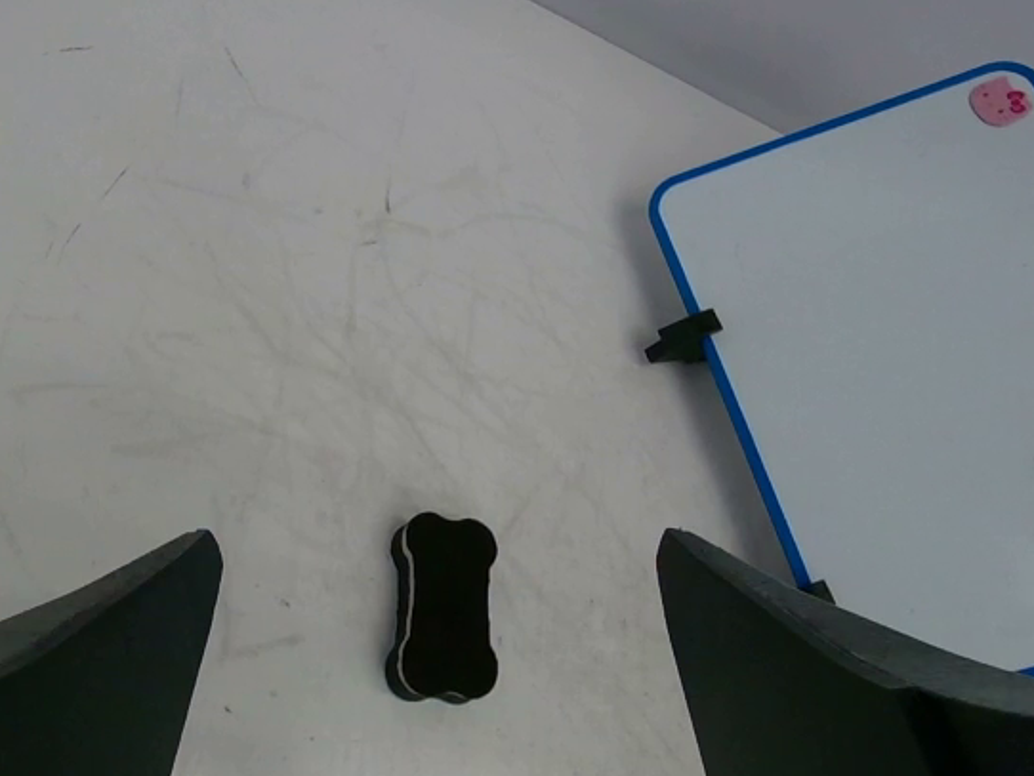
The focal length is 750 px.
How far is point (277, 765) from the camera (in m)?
0.261
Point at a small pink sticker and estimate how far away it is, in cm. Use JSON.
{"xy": [1000, 100], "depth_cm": 38.8}
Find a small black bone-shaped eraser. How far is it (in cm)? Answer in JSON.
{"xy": [445, 607], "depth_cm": 28.7}
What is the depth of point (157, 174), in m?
0.335
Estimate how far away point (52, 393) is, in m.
0.279
